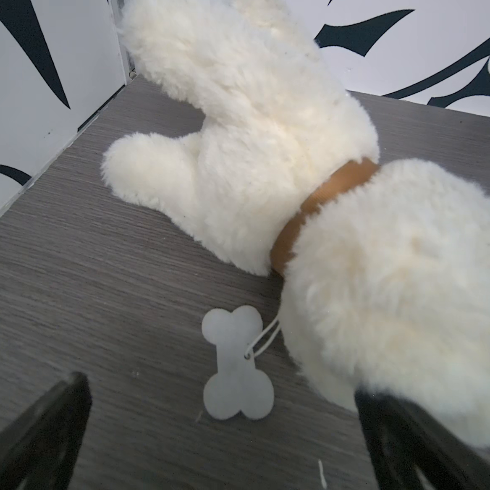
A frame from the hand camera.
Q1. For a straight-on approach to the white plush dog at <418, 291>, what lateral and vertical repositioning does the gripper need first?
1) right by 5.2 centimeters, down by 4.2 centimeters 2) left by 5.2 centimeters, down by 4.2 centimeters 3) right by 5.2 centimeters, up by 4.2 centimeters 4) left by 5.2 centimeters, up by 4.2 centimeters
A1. 3

